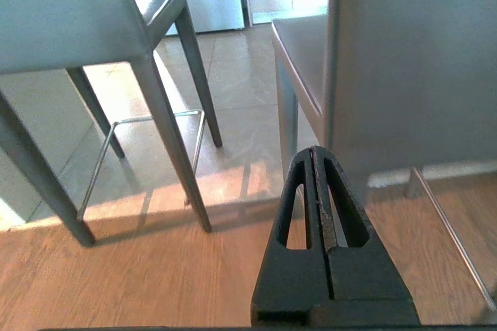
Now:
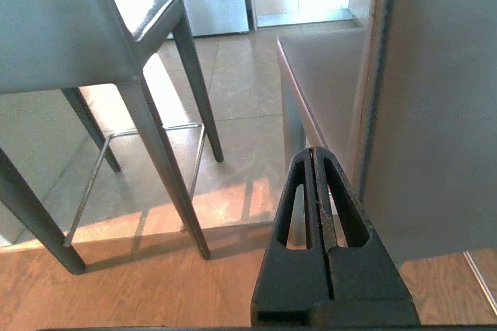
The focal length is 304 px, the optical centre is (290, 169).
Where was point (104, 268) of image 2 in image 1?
[112, 241]
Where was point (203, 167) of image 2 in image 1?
[203, 152]
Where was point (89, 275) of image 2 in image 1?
[99, 247]
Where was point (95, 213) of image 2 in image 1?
[102, 194]
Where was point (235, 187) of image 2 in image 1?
[234, 169]
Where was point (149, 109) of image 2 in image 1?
[159, 86]
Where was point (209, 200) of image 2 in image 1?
[210, 181]
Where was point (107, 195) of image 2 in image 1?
[113, 178]
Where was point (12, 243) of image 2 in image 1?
[26, 221]
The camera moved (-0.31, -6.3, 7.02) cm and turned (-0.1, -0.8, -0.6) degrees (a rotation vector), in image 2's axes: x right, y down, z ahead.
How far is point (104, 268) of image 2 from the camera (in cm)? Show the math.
Same point in image 1: (112, 241)
Lens distortion: small
Without the rotation = (112, 241) rotated by (0.1, 0.8, 0.6) degrees = (117, 238)
Parallax in y = 238 − 268 = -30 px
Pixels from centre = 238 − 169 = 69 px
Depth = (focal length × move down − pixels from centre × move ahead) ÷ parallax = (304 × (-6.3) − 69 × 7.02) ÷ (-30) = (-1915.2 − 484.38) ÷ (-30) = -2399.58 ÷ (-30) = 80.0 cm
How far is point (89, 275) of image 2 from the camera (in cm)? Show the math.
Same point in image 1: (99, 247)
Lens distortion: small
Without the rotation = (99, 247) rotated by (0.1, 0.8, 0.6) degrees = (104, 244)
Parallax in y = 244 − 275 = -31 px
Pixels from centre = 244 − 169 = 75 px
Depth = (focal length × move down − pixels from centre × move ahead) ÷ parallax = (304 × (-6.3) − 75 × 7.02) ÷ (-31) = (-1915.2 − 526.5) ÷ (-31) = -2441.7 ÷ (-31) = 78.8 cm
